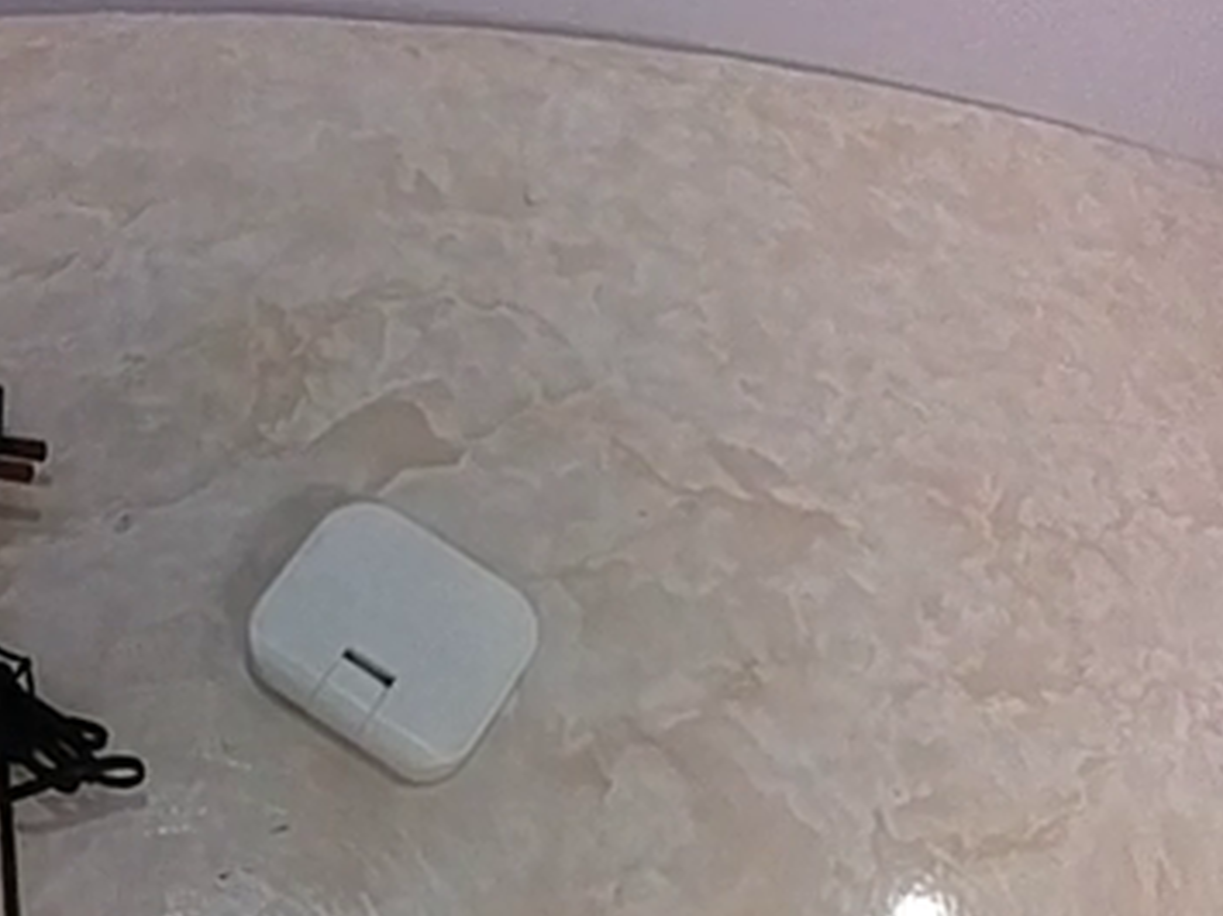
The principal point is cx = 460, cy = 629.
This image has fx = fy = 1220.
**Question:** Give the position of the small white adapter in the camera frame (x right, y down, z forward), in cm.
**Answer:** (-1.7, 0.3, 30.5)

